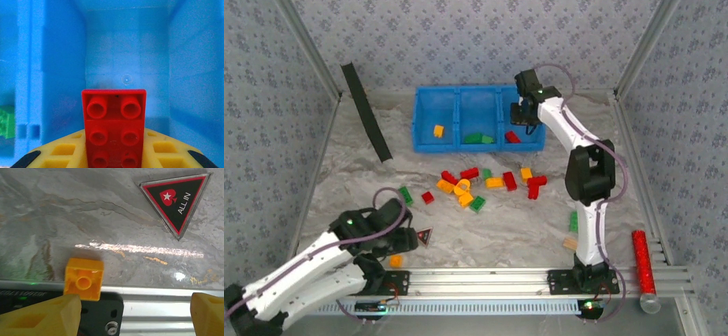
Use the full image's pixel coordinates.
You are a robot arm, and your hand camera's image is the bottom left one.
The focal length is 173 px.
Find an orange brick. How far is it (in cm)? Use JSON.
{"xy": [83, 278], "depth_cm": 15.4}
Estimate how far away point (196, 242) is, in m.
0.181
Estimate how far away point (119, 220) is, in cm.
16.1
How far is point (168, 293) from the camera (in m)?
0.197
